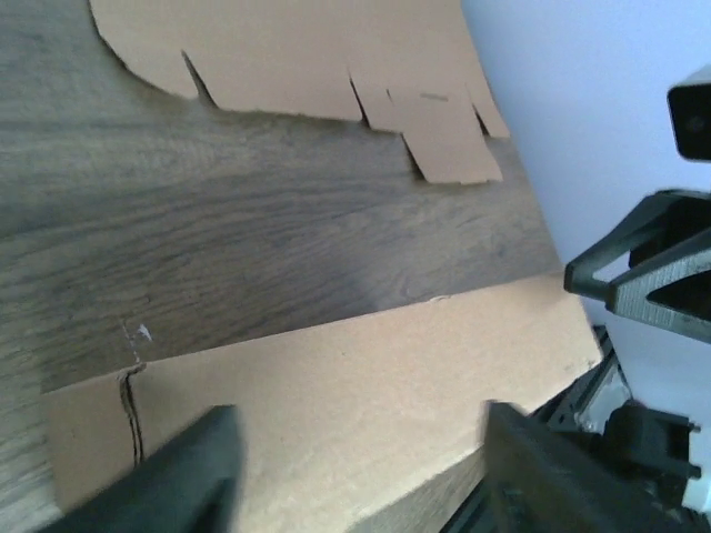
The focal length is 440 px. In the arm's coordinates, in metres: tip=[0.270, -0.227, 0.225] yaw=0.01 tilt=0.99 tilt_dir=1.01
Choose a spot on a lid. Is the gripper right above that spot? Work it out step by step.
Lid: at (333, 400)
Spot straight below the gripper: (280, 429)
Gap right in the picture ~ 0.018 m
Gap up in the picture ~ 0.009 m
Picture right, in the arm's axes = (cos(yaw), sin(yaw)) = (cos(0.01), sin(0.01)) = (1.000, 0.010)
Picture up, in the arm's axes = (-sin(yaw), cos(yaw)) = (-0.010, 1.000)
Move = gap right * picture right + gap up * picture up = 0.018 * (1.000, 0.010) + 0.009 * (-0.010, 1.000) = (0.018, 0.009) m
Target = tip + move = (0.270, -0.227) + (0.018, 0.009) = (0.288, -0.218) m
Distance to move = sqrt(0.018**2 + 0.009**2) = 0.02012 m
Lined up (within 0.02 m)? 0.02012 >= 0.02, so no
